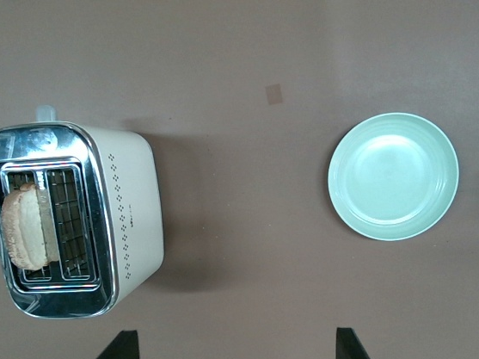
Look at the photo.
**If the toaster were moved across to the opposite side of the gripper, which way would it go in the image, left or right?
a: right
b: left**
a: right

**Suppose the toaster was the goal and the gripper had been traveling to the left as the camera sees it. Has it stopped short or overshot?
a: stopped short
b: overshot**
a: stopped short

